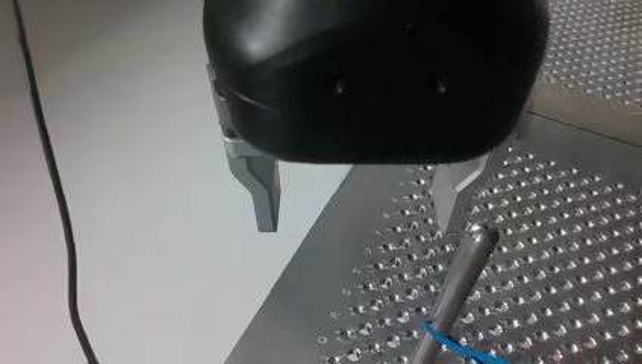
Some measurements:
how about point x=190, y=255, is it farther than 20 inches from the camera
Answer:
no
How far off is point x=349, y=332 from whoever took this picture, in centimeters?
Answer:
Roughly 31.2 centimeters from the viewpoint.
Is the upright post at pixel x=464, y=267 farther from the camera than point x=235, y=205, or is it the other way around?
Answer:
My answer is point x=235, y=205.
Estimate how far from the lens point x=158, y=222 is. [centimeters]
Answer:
37.2 centimeters, roughly.
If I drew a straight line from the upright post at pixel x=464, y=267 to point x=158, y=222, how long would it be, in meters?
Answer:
It comes to 0.266 meters.
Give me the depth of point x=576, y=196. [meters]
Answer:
Close to 0.405 meters.
